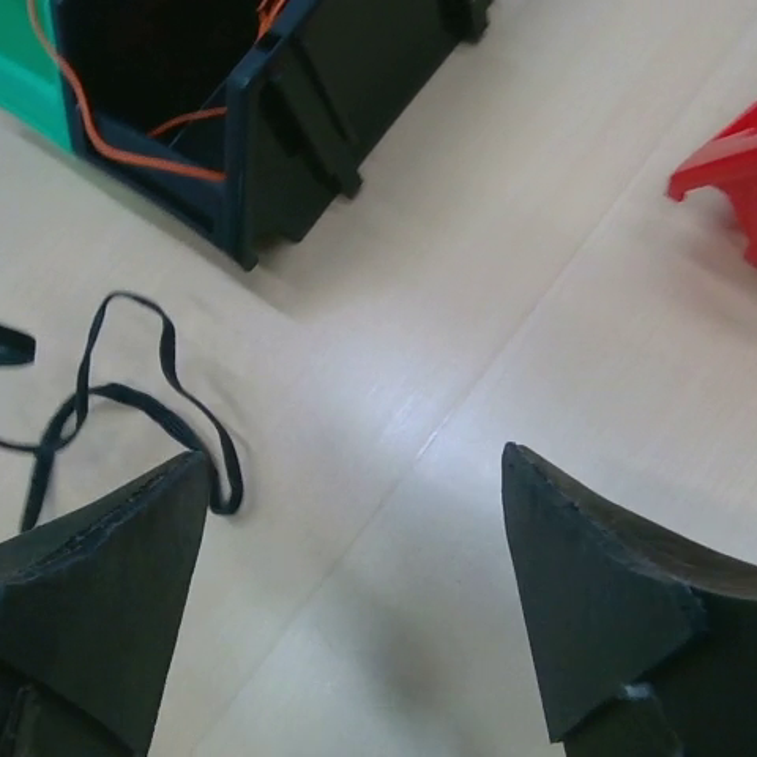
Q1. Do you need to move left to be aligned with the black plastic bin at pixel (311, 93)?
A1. Yes.

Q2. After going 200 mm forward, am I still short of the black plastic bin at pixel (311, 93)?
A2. No.

